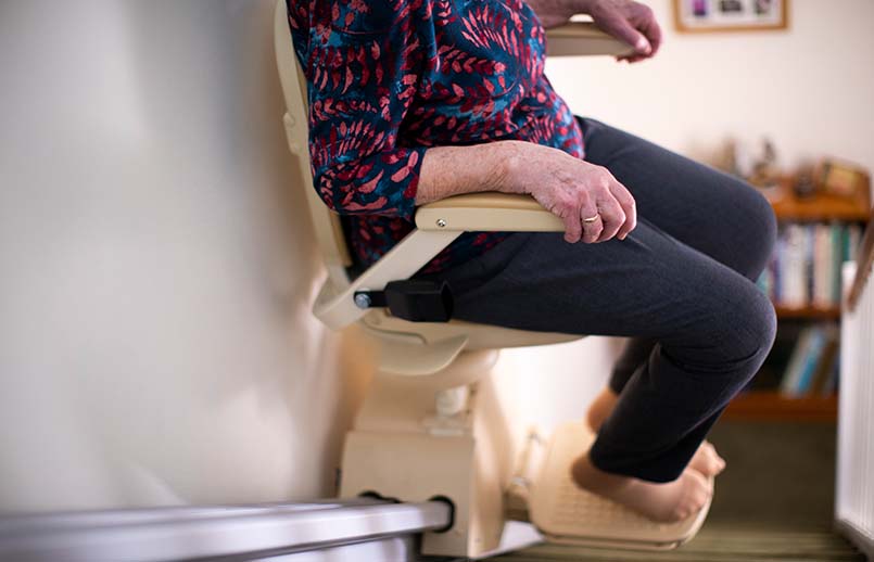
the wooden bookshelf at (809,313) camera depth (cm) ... 437.7
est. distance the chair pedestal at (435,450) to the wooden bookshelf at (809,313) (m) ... 1.976
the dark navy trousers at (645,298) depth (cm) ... 235.9
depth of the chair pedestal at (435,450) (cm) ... 271.5
